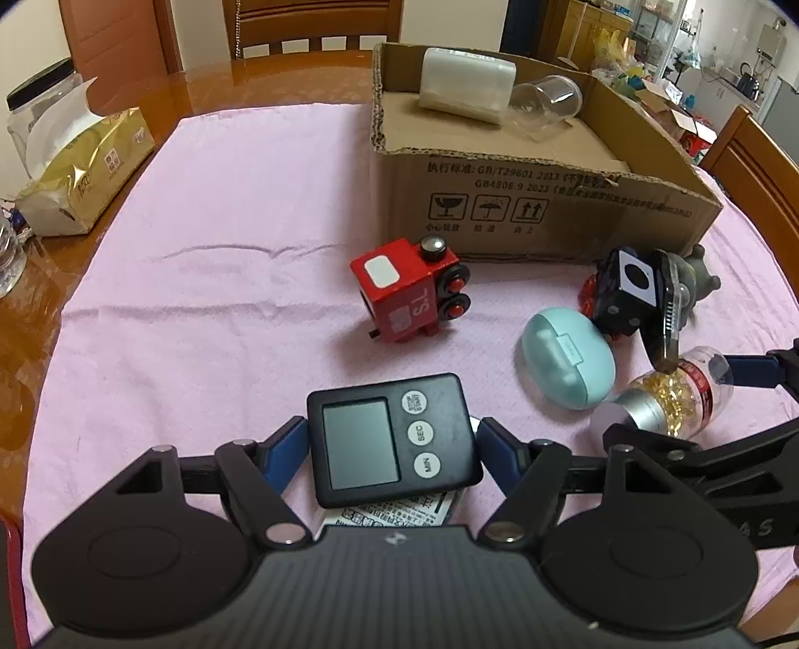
### Would turning the camera to the right make the cardboard box seen at [608, 181] drift toward the edge of the frame?
A. no
B. yes
A

### Would swinging the camera left bring the cardboard box seen at [608, 181] closer to the middle of the image?
A. no
B. yes
A

